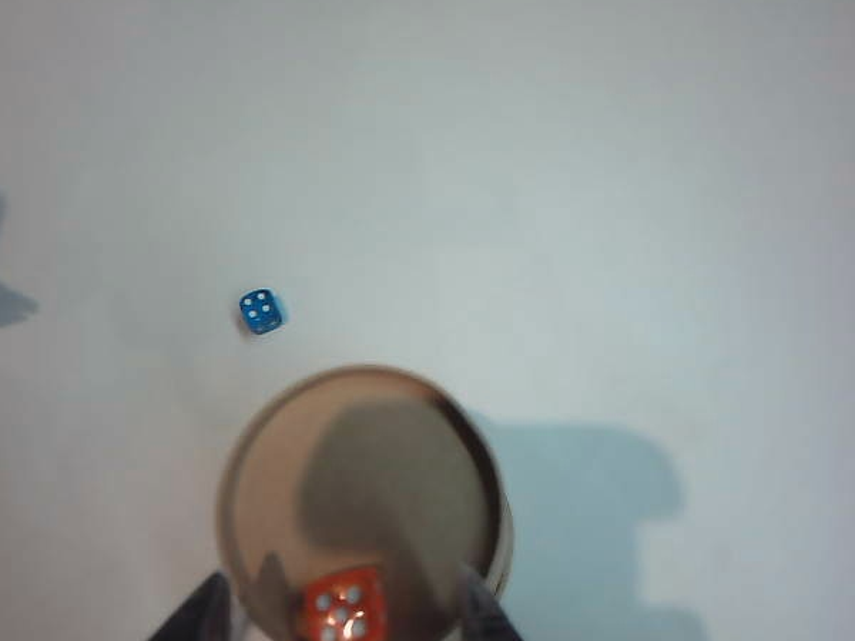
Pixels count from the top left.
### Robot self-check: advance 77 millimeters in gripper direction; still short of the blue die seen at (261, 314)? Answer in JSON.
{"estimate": true}

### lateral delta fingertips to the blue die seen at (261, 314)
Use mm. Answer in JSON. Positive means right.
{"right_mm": -43}

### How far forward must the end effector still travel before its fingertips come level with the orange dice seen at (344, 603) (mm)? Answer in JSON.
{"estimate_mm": 11}

